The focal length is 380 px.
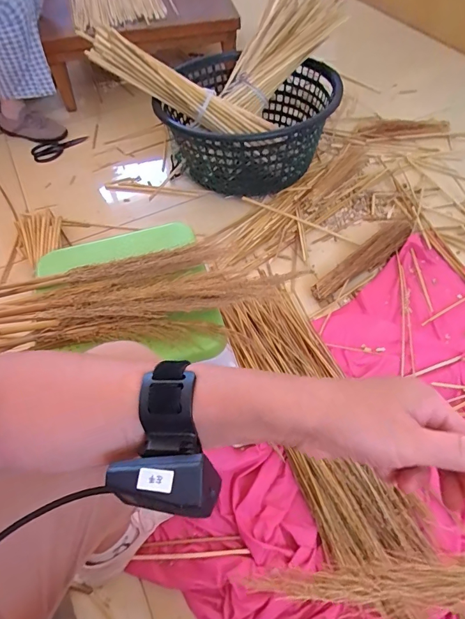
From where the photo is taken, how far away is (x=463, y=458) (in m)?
0.214

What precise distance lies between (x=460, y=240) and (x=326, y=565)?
2.688 feet

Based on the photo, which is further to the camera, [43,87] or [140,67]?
[43,87]

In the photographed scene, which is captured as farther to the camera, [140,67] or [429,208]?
[429,208]

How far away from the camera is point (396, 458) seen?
0.714ft

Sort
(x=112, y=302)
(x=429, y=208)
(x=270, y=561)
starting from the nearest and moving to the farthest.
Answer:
1. (x=112, y=302)
2. (x=270, y=561)
3. (x=429, y=208)

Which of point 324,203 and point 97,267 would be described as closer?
point 97,267

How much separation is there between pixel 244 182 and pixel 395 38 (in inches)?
34.27

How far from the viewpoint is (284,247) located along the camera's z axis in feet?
3.282

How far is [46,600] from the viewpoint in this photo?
1.136ft

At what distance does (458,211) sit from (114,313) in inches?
39.11

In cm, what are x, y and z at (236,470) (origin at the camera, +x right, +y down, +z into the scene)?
(0.6, 28.5, 67.5)

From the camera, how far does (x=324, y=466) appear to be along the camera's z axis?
0.649 metres

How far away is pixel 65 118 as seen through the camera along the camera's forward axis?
1492 mm

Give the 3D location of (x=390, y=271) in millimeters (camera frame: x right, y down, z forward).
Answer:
(380, -91, 920)

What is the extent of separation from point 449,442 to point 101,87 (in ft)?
5.845

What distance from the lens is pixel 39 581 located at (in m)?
0.330

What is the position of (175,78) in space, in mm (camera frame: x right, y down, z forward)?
(-148, -608, 1004)

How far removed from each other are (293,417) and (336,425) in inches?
0.98

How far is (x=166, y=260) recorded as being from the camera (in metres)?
0.515

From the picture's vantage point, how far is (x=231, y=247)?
100.4cm

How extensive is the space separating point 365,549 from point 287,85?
3.970 feet

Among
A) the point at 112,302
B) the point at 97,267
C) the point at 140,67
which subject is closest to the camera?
the point at 112,302
